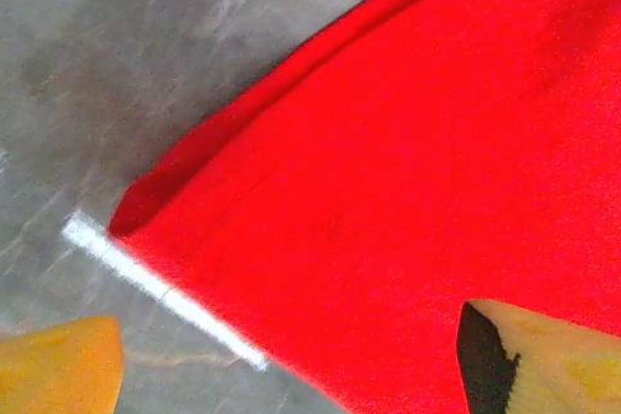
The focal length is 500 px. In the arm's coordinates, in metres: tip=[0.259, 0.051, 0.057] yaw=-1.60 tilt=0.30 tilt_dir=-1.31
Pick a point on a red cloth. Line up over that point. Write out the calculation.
Red cloth: pixel (481, 137)
Where the gripper would land: (243, 216)
Gap right in the image ≈ 0.071 m
Gap up in the image ≈ 0.014 m
Image right, in the arm's axes = (cos(yaw), sin(yaw)) = (cos(-1.60), sin(-1.60)) = (-0.029, -1.000)
Image up, in the arm's axes = (-sin(yaw), cos(yaw)) = (1.000, -0.029)
Move = gap right × image right + gap up × image up = 0.071 × (-0.029, -1.000) + 0.014 × (1.000, -0.029) = (0.012, -0.071) m
New position = tip + move = (0.259, 0.051) + (0.012, -0.071) = (0.271, -0.020) m
Length of the move = √(0.012² + (-0.071)²) = 0.072 m
Lined up to begin with (within 0.02 m)? 0.072 ≥ 0.02, so no
